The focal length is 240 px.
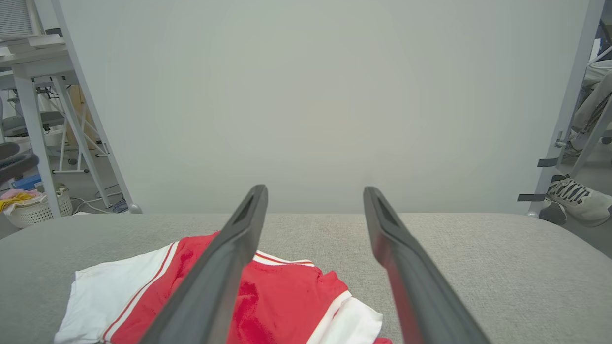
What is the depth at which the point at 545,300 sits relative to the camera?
24.4 cm

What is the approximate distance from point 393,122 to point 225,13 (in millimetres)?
446

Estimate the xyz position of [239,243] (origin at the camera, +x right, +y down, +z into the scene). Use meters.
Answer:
(-0.022, 0.024, 0.080)

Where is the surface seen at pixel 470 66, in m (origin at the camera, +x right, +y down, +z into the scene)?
(0.335, -0.215, 0.481)

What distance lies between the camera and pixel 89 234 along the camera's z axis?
1.418 ft

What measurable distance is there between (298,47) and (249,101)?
0.559ft

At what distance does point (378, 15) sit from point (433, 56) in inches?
5.47

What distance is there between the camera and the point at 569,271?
28.0 cm

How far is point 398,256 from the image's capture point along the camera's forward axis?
0.073 metres

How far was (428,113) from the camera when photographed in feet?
1.748

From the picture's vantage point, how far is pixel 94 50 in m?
0.606

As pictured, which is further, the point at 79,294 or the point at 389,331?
the point at 79,294

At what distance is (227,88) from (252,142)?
0.474ft

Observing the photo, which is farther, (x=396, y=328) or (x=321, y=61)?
(x=321, y=61)

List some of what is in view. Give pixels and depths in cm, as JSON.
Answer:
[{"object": "laundry basket", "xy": [36, 207], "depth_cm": 111.5}]

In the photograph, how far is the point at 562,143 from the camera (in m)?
0.510

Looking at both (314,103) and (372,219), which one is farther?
(314,103)

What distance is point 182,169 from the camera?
71.1 cm
